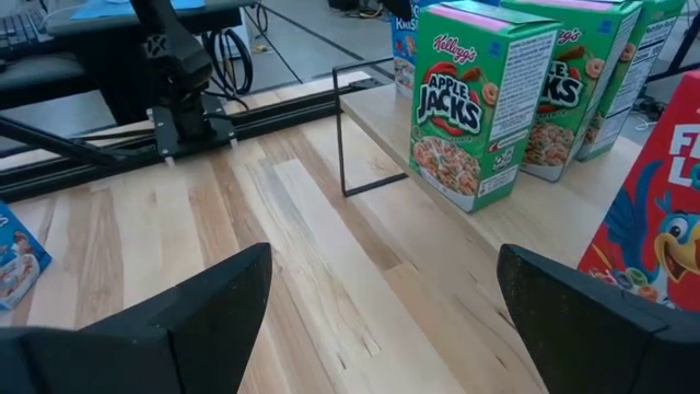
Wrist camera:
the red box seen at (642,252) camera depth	16 cm.
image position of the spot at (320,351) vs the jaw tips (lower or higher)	Lower.
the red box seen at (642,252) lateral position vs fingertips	12 cm right.
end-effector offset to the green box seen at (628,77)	19 cm right, 5 cm up, 17 cm forward.
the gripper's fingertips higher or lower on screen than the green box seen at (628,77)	Lower.
